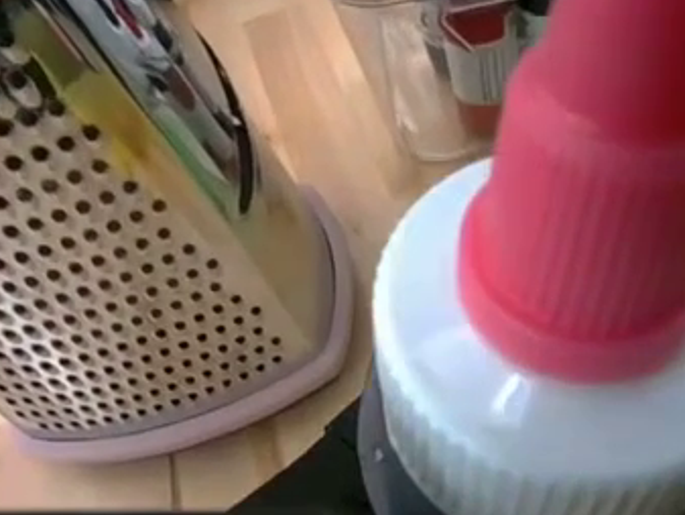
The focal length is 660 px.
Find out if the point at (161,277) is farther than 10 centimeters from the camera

yes

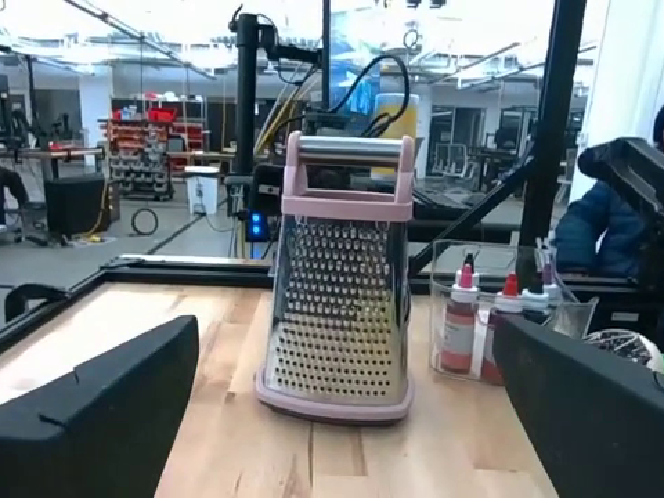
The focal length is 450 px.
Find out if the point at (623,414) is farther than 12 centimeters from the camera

no

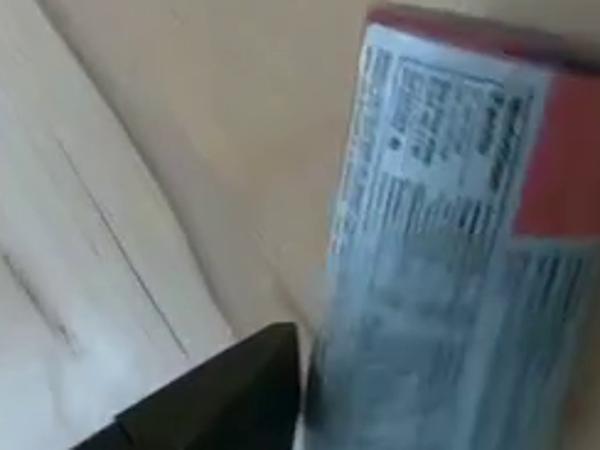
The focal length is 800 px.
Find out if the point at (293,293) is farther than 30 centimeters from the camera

no

